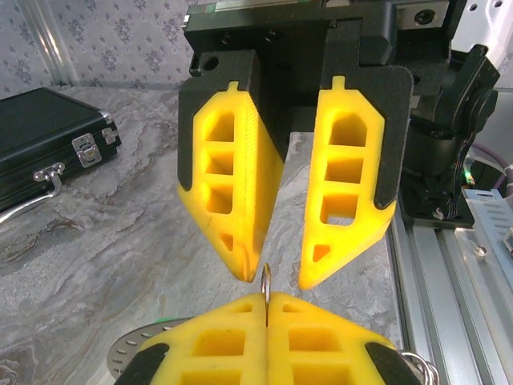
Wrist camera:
What's the z-distance of the black case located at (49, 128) from the camera?
Answer:
39.2 cm
Is the black case left or right of the robot hand?
Answer:
left
